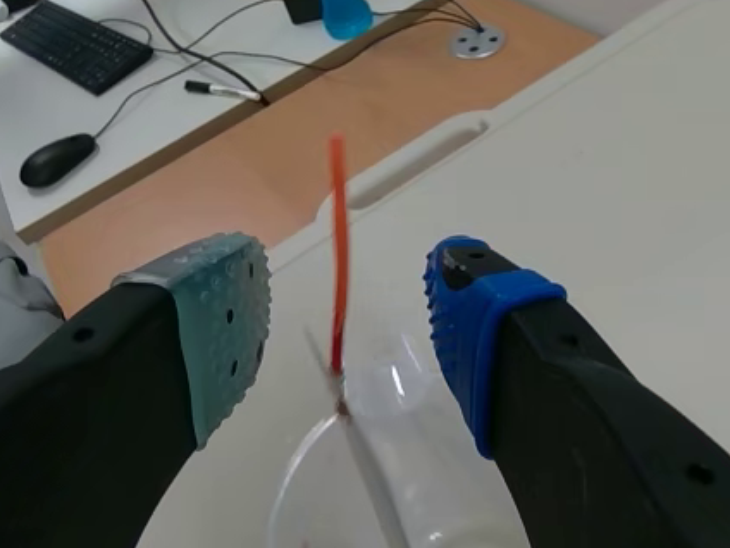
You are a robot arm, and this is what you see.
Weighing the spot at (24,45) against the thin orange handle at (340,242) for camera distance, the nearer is the thin orange handle at (340,242).
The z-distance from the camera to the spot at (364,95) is 86.3 cm.
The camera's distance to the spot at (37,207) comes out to 88.3 cm.
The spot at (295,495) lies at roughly 23.3 cm from the camera.
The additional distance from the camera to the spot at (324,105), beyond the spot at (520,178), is 48.7 cm.
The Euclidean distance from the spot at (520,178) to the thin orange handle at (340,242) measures 11.1 cm.
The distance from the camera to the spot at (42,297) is 107.4 cm.
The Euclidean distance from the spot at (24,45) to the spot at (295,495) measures 122.4 cm.
